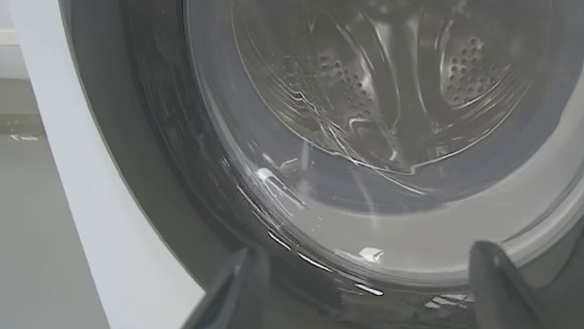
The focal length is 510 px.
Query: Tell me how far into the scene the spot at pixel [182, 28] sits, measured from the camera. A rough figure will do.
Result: 16in or so.
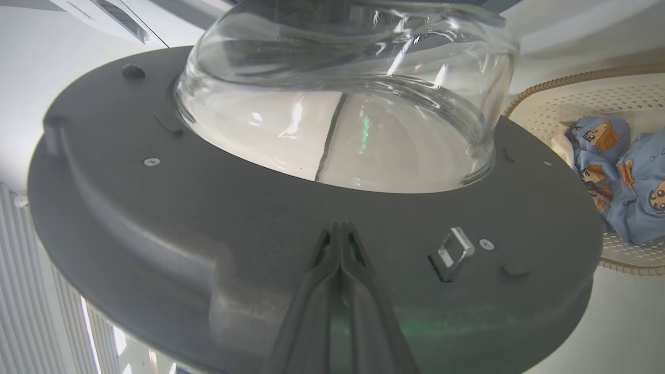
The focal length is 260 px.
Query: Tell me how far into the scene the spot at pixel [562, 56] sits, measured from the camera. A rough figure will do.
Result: 12in or so.
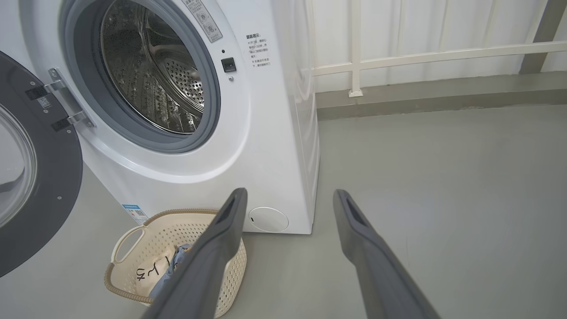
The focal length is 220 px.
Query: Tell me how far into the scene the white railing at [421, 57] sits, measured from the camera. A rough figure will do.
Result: 38in or so.
